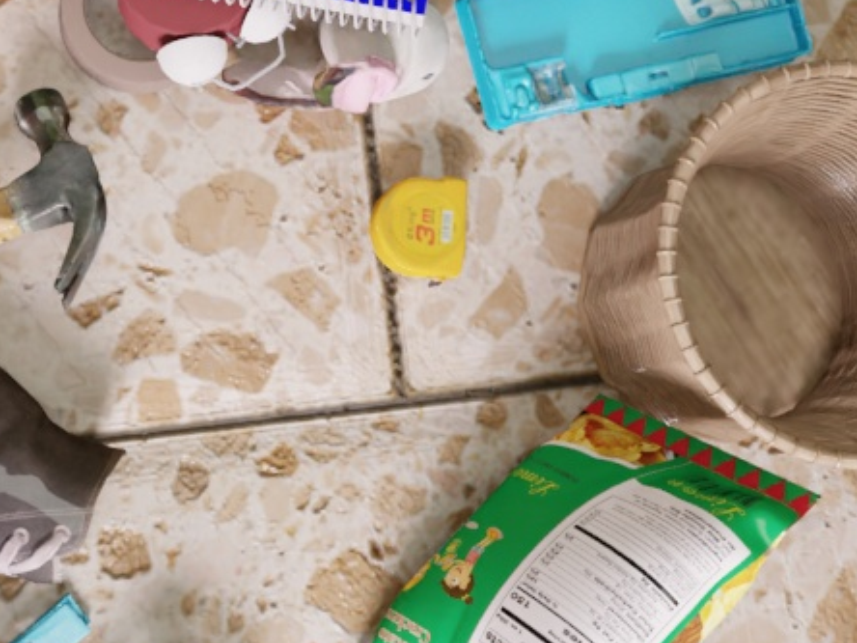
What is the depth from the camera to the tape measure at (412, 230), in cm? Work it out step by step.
Opposite edges: (418, 177), (418, 278)
Actual span across the line of sight: about 6.3 cm
Apparent span = 278 - 177 = 101 px
Focal length: about 1770 px
Depth = focal length * actual span / apparent span = 1770 * 6.3 / 101 = 110.4 cm
